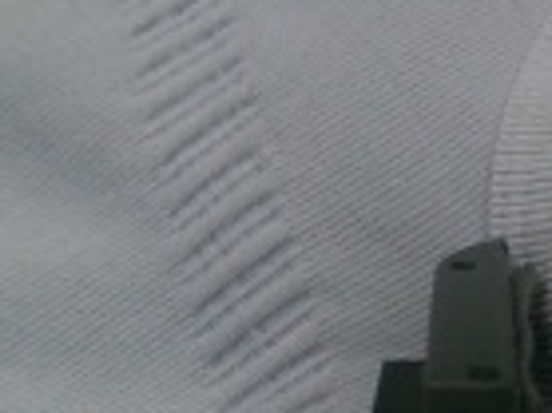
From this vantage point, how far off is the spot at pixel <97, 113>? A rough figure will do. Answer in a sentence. The spot at pixel <97, 113> sits 11 centimeters from the camera.
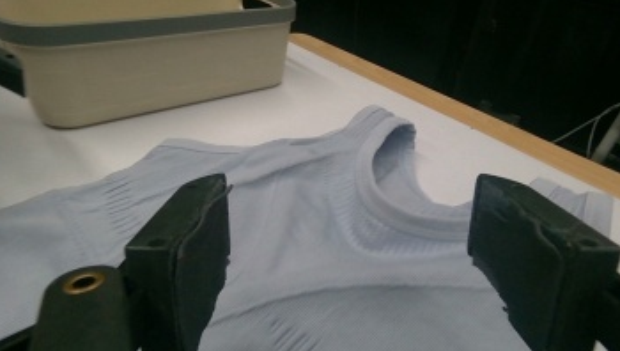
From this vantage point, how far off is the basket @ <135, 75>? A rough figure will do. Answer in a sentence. The basket @ <135, 75> sits 33 centimeters from the camera.
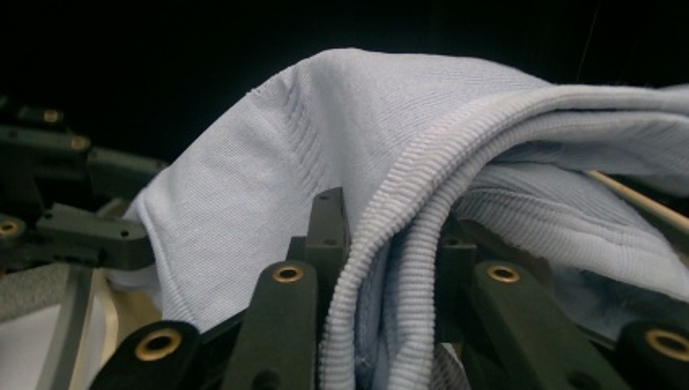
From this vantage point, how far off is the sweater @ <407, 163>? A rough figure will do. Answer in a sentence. The sweater @ <407, 163> sits 8 centimeters from the camera.
